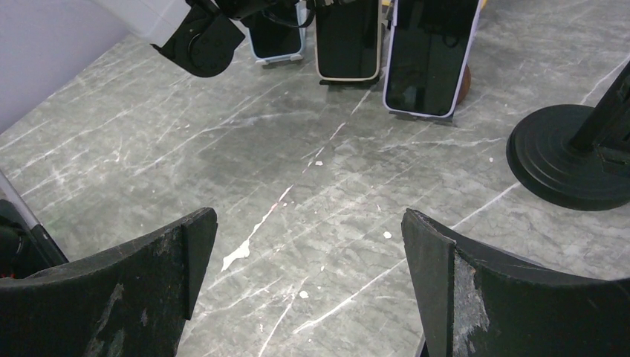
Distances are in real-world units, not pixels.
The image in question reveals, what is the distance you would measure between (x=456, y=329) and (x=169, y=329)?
0.089m

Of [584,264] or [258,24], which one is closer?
[584,264]

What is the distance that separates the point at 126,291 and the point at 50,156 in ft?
1.738

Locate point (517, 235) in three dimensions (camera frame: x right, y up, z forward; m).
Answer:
(0.172, -0.051, 0.281)

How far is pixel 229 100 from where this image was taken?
0.452m

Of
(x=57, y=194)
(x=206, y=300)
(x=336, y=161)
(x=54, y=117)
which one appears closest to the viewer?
(x=206, y=300)

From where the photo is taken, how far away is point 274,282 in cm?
30.5

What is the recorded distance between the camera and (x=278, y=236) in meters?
0.328

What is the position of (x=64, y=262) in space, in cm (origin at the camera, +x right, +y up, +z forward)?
(-29.4, -9.8, 36.6)

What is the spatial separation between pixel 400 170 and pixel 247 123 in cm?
20.6

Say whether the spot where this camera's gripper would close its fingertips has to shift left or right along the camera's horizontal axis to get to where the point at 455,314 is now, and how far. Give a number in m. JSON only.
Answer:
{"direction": "right", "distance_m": 0.044}

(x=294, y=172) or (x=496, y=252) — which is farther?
(x=294, y=172)

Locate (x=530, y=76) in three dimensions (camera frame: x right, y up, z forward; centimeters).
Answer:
(24.0, 11.5, 36.6)

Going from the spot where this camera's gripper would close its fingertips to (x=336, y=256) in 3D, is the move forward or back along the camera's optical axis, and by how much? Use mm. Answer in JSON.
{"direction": "forward", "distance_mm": 156}

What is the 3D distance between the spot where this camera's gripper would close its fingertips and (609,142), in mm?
177

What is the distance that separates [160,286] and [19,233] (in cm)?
41.9

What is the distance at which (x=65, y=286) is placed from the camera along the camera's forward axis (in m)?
0.063

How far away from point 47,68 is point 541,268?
747mm

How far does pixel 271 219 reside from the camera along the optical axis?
340mm

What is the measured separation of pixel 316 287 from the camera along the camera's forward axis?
294 mm

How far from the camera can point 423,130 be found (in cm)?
35.8

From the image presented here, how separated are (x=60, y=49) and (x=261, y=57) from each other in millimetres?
392

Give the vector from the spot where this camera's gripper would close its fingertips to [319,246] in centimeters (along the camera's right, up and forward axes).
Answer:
(0.4, -4.9, 16.5)

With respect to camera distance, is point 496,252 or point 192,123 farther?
point 192,123

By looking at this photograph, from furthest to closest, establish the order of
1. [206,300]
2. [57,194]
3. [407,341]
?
1. [57,194]
2. [206,300]
3. [407,341]

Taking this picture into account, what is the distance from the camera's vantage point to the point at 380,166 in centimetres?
34.6

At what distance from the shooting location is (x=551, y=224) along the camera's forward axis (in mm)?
279
